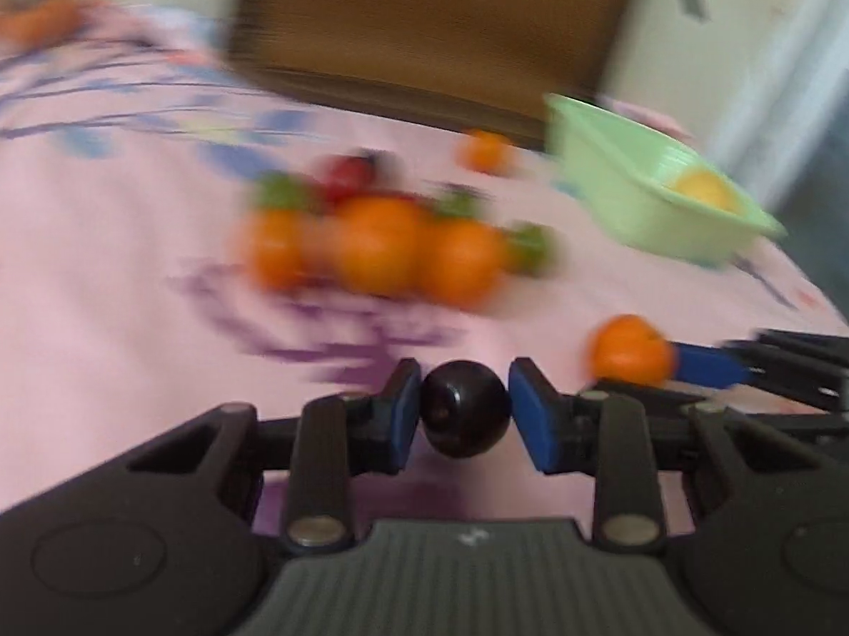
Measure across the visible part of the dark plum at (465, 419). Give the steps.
Actual size ≈ 2.6 cm
Opposite edges: (465, 360), (465, 458)
Size in pixels = 458 - 360 = 98 px
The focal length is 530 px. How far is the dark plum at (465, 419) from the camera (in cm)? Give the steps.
Depth = focal length · actual size / size in pixels = 530 · 2.6 / 98 = 14.1 cm
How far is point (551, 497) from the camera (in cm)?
17.0
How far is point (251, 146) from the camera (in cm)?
28.0
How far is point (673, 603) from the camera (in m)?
0.045
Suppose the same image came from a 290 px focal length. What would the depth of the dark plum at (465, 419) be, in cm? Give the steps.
Depth = focal length · actual size / size in pixels = 290 · 2.6 / 98 = 7.7 cm
